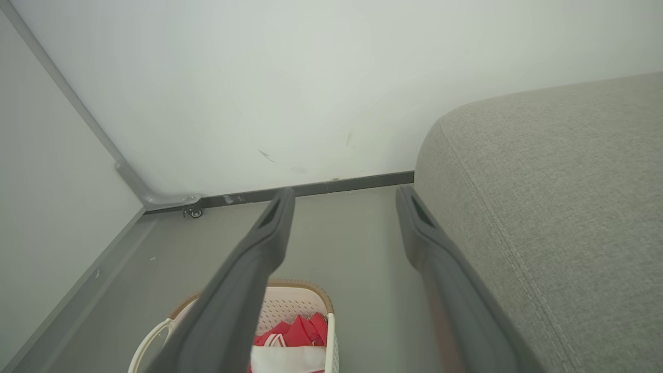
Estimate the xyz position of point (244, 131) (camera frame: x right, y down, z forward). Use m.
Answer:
(-0.260, -0.217, 0.745)

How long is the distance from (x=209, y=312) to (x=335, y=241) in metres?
0.657

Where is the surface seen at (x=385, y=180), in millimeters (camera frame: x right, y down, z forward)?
(163, -83, 818)

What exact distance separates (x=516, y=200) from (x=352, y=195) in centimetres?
60.9

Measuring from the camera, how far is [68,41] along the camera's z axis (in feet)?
2.015

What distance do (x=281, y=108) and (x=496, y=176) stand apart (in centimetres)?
56.9

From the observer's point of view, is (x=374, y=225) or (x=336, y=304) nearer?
(x=336, y=304)

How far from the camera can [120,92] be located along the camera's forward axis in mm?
694

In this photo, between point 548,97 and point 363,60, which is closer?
point 548,97

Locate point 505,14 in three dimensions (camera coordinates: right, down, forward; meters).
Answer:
(0.350, -0.393, 0.508)

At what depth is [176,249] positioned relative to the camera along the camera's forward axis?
2.671ft

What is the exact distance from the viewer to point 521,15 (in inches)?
19.90

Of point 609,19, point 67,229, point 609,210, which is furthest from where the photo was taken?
point 67,229

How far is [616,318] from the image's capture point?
15.4 centimetres

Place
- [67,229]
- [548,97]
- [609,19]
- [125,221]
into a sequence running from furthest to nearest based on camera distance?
[125,221], [67,229], [609,19], [548,97]

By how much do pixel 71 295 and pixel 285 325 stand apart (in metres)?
0.600

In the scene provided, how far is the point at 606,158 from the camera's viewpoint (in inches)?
9.11

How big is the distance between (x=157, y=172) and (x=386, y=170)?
0.766m

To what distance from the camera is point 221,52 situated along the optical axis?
24.04 inches

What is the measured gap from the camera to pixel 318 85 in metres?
0.641

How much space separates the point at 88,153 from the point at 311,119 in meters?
0.667

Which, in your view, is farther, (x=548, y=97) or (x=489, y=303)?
(x=548, y=97)

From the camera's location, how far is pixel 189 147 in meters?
0.793
